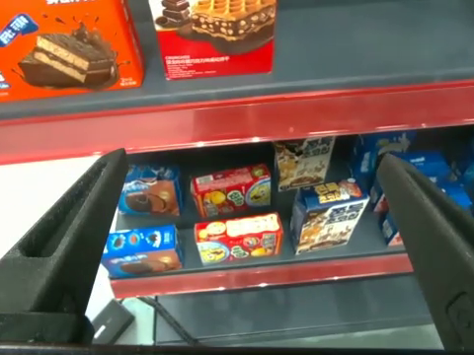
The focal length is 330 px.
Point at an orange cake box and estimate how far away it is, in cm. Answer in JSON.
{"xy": [2, 50], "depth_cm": 24.9}
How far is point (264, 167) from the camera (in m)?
0.608
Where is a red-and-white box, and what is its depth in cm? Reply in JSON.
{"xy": [214, 33], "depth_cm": 25.6}
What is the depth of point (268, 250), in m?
0.597
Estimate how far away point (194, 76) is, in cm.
28.8
